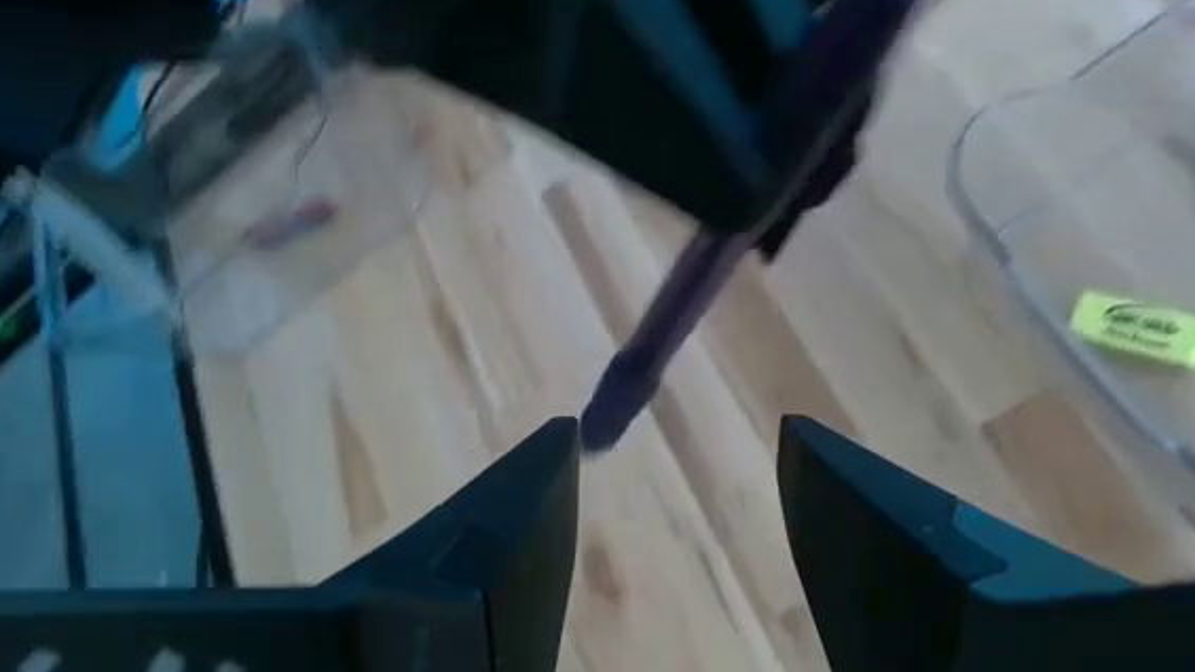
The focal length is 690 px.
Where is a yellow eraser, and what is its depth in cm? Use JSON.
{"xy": [1151, 332], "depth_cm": 28.1}
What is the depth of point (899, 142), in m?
0.351
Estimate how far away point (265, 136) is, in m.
0.561
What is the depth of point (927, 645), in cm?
6.6
